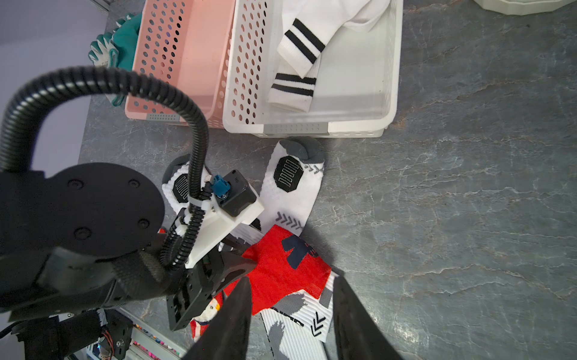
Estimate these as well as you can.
L/R offset to the white basket at 353,108 from the tips? Answer in a sentence. -> The lateral shift required before the jaws line up with the white basket at 353,108 is 3.5 inches to the right.
How far forward along the gripper's pointing direction does the white sock at 293,175 sit relative to the gripper's fingertips? Answer in a sentence. -> The along-axis distance from the fingertips to the white sock at 293,175 works out to 8.3 inches.
Should the gripper go up or down in the onboard camera view so it's aimed squarely at the white basket at 353,108? Answer in a sentence. -> In the gripper's camera frame, the direction toward the white basket at 353,108 is up.
